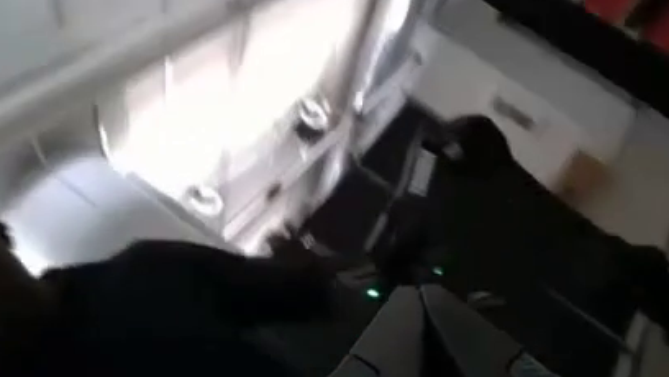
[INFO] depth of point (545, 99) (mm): 4423
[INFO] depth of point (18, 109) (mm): 2298
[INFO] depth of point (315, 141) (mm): 5012
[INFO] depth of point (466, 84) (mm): 4712
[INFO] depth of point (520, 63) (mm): 4469
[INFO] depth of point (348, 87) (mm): 4907
